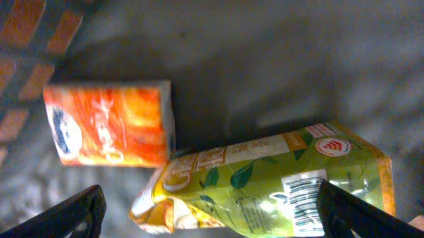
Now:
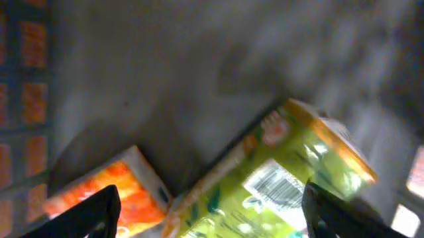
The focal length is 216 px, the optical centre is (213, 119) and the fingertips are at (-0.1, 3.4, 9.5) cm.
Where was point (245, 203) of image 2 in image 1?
[272, 195]
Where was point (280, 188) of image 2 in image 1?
[311, 198]
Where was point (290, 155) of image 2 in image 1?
[342, 174]
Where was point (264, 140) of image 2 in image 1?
[316, 147]
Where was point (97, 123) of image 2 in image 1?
[140, 37]
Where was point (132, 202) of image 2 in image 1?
[142, 134]
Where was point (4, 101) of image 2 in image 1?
out of view
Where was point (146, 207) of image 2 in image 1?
[154, 145]
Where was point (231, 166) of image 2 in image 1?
[269, 153]
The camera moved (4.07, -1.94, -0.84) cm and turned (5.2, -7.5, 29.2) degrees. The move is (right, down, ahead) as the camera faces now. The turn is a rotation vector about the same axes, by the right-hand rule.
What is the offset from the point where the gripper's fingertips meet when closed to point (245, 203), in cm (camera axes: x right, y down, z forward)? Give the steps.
In image 1: (272, 195)
Lens distortion: small
Without the rotation = (272, 195) rotated by (-5.2, 7.5, -29.2) degrees = (343, 172)
Shift in x = 343 − 245 = 98 px
Pixels from centre = 343 − 213 = 130 px
Depth = (focal length × move right − pixels from centre × move ahead) ÷ shift = (216 × 4.07 − 130 × (-0.84)) ÷ 98 = (879.12 − (-109.2)) ÷ 98 = 988.32 ÷ 98 = 10.1 cm
Right of the camera = (x − centre x) × depth ÷ focal length = (245 − 213) × 10.1 ÷ 216 = 1.5 cm
Down from the camera = (y − centre y) × depth ÷ focal length = (203 − 119) × 10.1 ÷ 216 = 3.9 cm
Offset = (right, down, depth) − fingertips = (1.5, 3.9, 10.1) − (-0.1, 3.4, 9.5) = (1.6, 0.5, 0.6) cm
Would closing now pinch that exact spot? yes
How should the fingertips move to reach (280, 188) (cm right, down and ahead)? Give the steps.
In image 1: (311, 198)
Lens distortion: small
Without the rotation = (311, 198) rotated by (-5.2, 7.5, -29.2) degrees = (385, 155)
Shift in x = 385 − 280 = 105 px
Pixels from centre = 385 − 213 = 172 px
Depth = (focal length × move right − pixels from centre × move ahead) ÷ shift = (216 × 4.07 − 172 × (-0.84)) ÷ 105 = (879.12 − (-144.48)) ÷ 105 = 1023.6 ÷ 105 = 9.7 cm
Right of the camera = (x − centre x) × depth ÷ focal length = (280 − 213) × 9.7 ÷ 216 = 3.0 cm
Down from the camera = (y − centre y) × depth ÷ focal length = (188 − 119) × 9.7 ÷ 216 = 3.1 cm
Offset = (right, down, depth) − fingertips = (3.0, 3.1, 9.7) − (-0.1, 3.4, 9.5) = (3.1, -0.3, 0.2) cm
Would closing now pinch that exact spot? maybe
